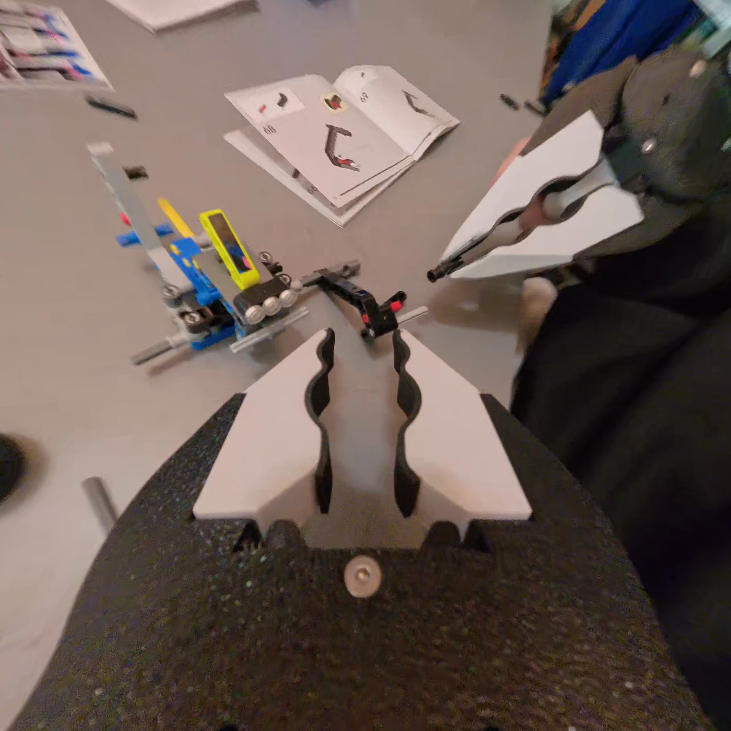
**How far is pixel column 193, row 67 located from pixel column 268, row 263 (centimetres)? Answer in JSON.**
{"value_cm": 20.8}

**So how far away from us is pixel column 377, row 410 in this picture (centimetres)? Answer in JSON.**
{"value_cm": 17.4}

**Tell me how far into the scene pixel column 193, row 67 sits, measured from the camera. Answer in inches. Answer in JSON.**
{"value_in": 9.3}

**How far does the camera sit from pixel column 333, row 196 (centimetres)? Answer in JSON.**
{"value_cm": 21.8}

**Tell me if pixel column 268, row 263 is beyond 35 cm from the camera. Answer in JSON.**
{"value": false}

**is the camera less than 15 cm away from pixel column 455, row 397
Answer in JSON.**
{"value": true}

